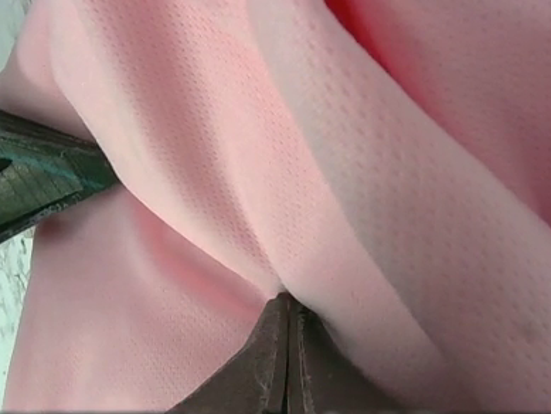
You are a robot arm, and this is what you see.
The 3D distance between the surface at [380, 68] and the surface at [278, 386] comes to six centimetres.
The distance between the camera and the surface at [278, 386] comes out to nine centimetres.
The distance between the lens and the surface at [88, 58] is fourteen centimetres.
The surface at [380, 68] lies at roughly nine centimetres from the camera.
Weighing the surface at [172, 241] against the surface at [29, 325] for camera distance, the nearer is the surface at [172, 241].
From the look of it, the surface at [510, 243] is nine centimetres from the camera.
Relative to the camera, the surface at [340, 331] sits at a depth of eleven centimetres.
